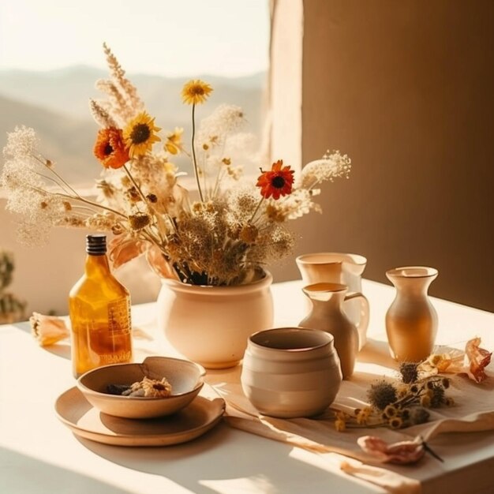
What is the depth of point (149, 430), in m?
1.31
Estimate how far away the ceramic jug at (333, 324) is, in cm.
144.5
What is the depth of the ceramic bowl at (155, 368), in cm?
135.1
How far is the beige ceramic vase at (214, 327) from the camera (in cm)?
149.6
